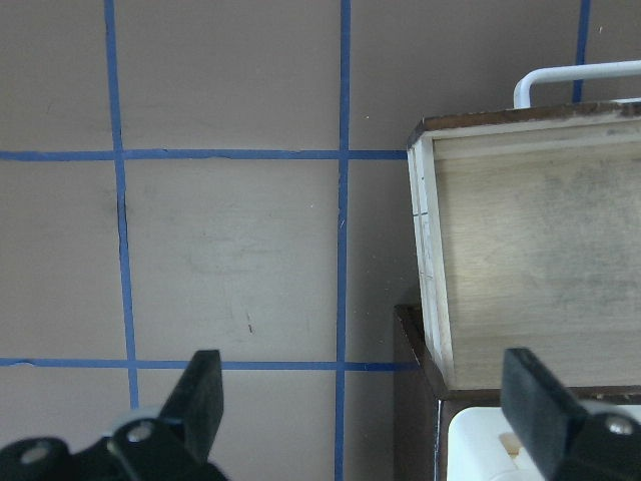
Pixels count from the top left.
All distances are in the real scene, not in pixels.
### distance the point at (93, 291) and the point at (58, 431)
18 cm

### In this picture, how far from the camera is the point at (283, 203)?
50 cm

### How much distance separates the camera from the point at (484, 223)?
39 cm

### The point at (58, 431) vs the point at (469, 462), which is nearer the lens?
the point at (469, 462)

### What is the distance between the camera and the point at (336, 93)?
49 cm

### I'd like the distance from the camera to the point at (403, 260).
51 cm

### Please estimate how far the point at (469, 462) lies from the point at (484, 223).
19 cm

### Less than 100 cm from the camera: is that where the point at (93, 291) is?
yes

